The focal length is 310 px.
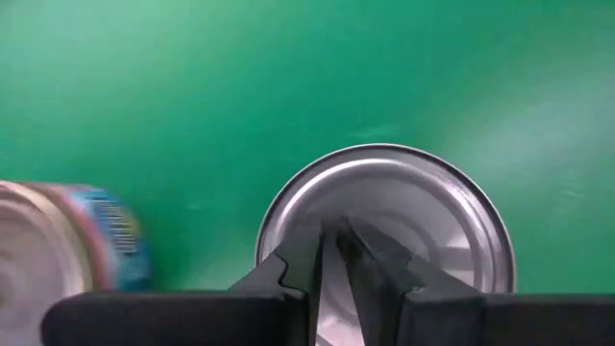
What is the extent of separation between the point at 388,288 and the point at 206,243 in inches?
3.59

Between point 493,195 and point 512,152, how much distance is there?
0.02 meters

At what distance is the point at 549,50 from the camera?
0.344ft

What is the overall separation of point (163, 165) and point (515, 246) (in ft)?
0.47

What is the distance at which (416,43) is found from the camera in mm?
113

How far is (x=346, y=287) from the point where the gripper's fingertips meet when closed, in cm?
2.1

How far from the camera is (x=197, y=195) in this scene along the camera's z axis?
0.13 metres

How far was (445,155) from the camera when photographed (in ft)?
0.37

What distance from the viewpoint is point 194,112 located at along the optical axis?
129 millimetres

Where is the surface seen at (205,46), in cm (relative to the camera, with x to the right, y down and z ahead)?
(-4.2, -5.2, 12.4)

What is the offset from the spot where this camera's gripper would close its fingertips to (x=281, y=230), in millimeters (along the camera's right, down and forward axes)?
(-21, 1, 3)

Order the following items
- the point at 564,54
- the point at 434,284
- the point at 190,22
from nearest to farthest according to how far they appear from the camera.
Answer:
the point at 434,284, the point at 564,54, the point at 190,22

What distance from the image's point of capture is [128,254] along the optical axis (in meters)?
0.12

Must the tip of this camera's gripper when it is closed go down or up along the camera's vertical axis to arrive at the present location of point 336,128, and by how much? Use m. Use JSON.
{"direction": "up", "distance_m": 0.037}

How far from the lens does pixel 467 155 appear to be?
4.35 inches

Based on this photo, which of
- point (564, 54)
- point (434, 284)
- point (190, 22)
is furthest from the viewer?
point (190, 22)

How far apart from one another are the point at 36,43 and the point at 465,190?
0.19 metres

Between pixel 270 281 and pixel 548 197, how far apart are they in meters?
0.10

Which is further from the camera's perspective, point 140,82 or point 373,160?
point 140,82

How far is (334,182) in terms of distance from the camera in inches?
4.29

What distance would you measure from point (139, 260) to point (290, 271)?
9.1cm

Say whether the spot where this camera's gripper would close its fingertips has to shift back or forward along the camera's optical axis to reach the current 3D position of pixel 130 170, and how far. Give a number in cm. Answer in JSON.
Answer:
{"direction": "forward", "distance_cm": 2.8}

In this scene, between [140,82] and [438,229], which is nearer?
[438,229]

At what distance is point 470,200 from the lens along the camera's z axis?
10.3 cm

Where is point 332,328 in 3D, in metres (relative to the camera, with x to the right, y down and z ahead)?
(0.008, 0.054, 0.111)

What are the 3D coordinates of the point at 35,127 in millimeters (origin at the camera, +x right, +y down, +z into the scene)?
(-127, -22, 142)
